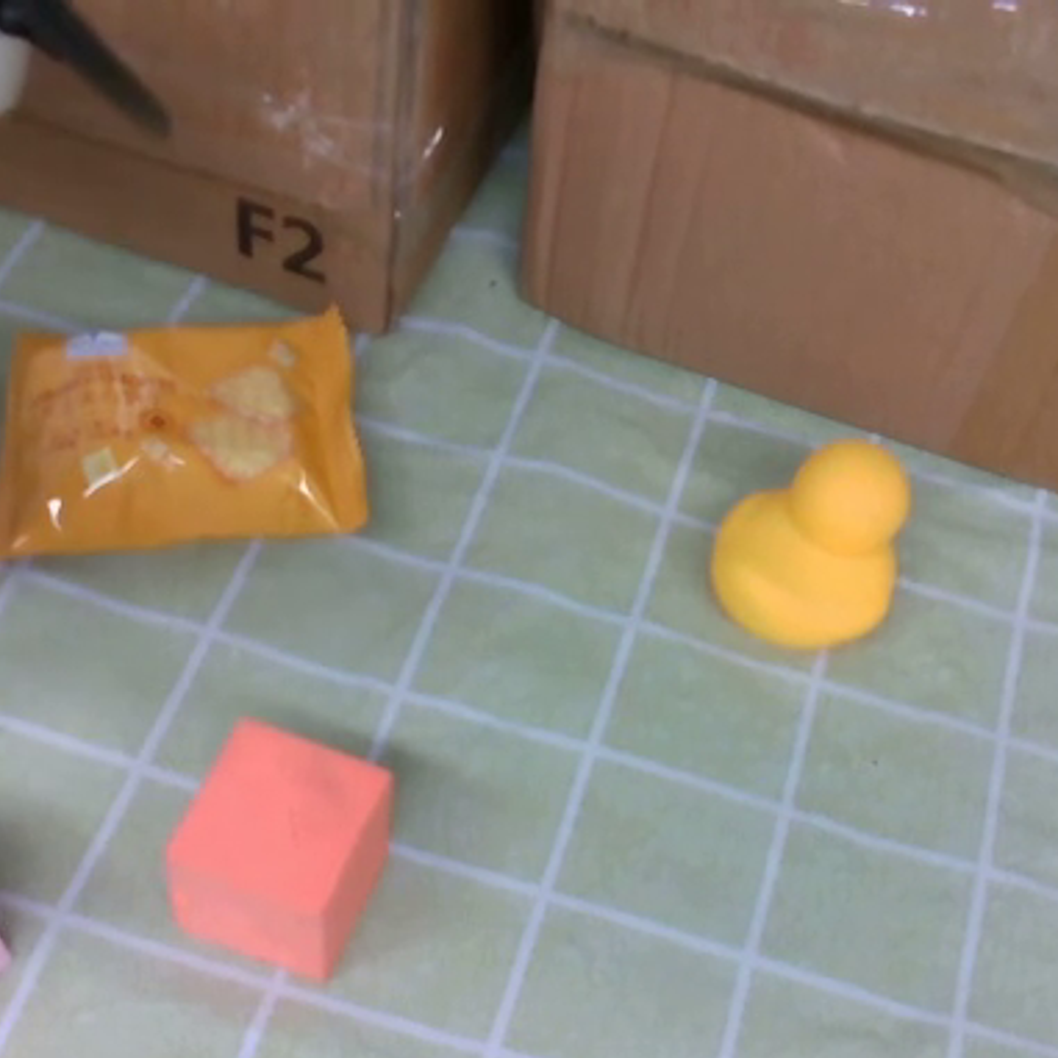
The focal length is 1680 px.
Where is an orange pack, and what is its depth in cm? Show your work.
Pixel: (154, 437)
Edge pixels: (0, 449), (352, 419)
Apparent span = √((352 - 0)² + (449 - 419)²) = 353 px
Physical span ≈ 8.4 cm
Distance from the camera = focal length × physical span / apparent span = 1680 × 8.4 / 353 = 40.0 cm
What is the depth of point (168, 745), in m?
0.385
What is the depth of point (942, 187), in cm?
39.9
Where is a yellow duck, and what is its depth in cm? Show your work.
Pixel: (801, 553)
Edge pixels: (788, 648), (827, 446)
Apparent span = √((827 - 788)² + (648 - 446)²) = 206 px
Physical span ≈ 5.0 cm
Distance from the camera = focal length × physical span / apparent span = 1680 × 5.0 / 206 = 40.8 cm
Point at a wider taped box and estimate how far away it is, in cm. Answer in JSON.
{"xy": [340, 123], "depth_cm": 40.8}
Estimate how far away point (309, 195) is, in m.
0.430
